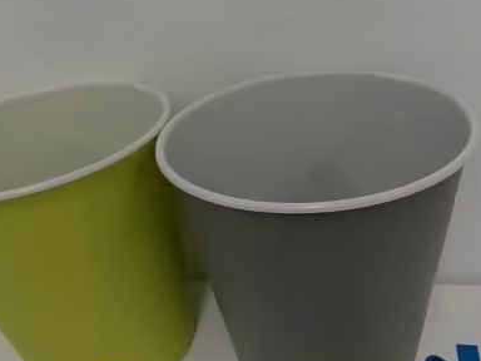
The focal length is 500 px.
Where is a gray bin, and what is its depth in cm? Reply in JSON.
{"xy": [321, 238], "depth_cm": 25.8}
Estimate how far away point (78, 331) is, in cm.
37.4
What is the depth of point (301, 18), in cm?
38.7
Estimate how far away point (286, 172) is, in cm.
43.1
